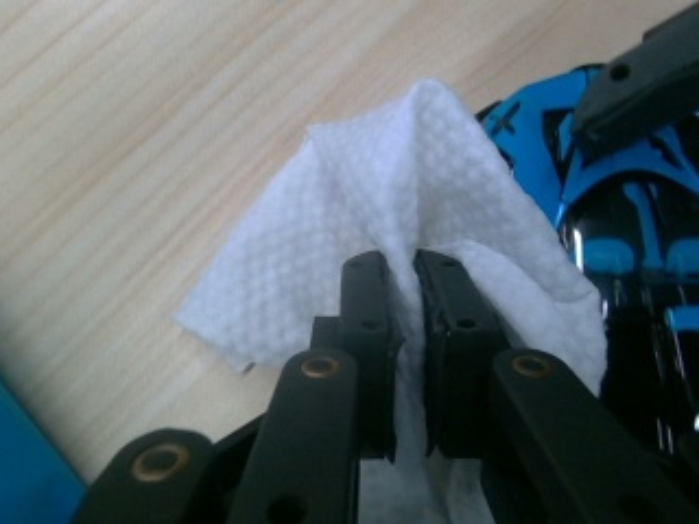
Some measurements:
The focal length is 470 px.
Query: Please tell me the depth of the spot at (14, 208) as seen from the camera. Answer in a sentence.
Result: The camera is 12.0 centimetres from the spot at (14, 208).
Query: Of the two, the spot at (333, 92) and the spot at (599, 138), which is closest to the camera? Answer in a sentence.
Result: It looks like the spot at (599, 138) is nearer.
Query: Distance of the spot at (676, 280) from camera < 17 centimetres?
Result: yes
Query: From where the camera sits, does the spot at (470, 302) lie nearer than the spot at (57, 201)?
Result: yes
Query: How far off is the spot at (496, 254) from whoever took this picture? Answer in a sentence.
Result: That's 8.9 centimetres.
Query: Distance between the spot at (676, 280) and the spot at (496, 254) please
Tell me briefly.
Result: Straight line: 3.8 centimetres.
